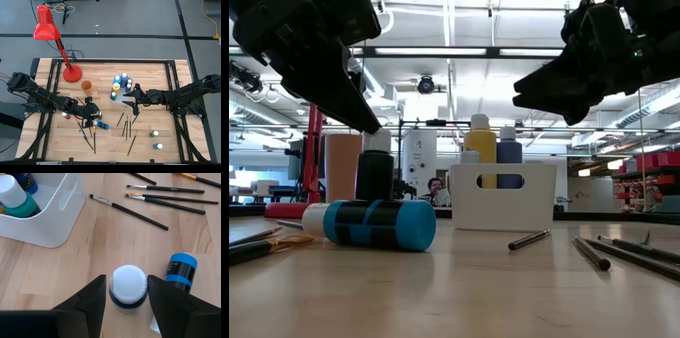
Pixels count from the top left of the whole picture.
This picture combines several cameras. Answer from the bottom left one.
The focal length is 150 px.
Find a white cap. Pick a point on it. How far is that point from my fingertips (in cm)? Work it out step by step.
Where the fingertips would meet: at (127, 282), depth ≈ 11.0 cm
White cap: at (127, 287), depth ≈ 10.1 cm
Ahead = object depth − fingertip depth = 10.1 − 11.0 = -0.9 cm
Right of the fingertips ≈ -0.1 cm
Down from the fingertips ≈ 0.2 cm
Straight-line distance = √(ahead² + right² + down²) = √((-0.9)² + (-0.1)² + 0.2²) = 0.9 cm
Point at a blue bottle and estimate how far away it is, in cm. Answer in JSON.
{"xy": [181, 269], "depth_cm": 17.6}
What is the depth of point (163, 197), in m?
0.266
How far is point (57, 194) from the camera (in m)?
0.174
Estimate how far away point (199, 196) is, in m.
0.267
